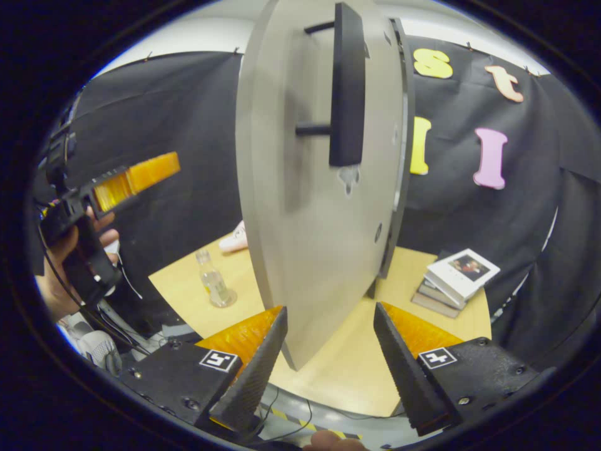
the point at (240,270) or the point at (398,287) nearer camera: the point at (398,287)
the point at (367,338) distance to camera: 15.7 inches
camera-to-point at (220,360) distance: 2.5 inches
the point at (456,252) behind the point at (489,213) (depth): 5.8 inches
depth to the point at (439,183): 26.7 inches
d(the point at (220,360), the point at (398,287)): 24.4 inches
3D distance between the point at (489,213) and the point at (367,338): 29.2 inches
